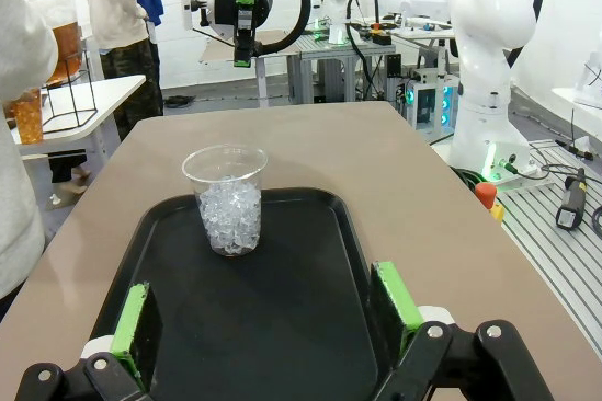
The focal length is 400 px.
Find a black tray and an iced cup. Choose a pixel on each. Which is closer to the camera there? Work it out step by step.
Black tray: pixel (268, 329), depth ~ 34.2 cm
Iced cup: pixel (220, 202), depth ~ 39.6 cm
Compare the depths: 34.2 < 39.6
Answer: black tray
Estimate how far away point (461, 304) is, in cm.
33.3
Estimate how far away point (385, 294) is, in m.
0.118
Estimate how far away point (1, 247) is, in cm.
44.7
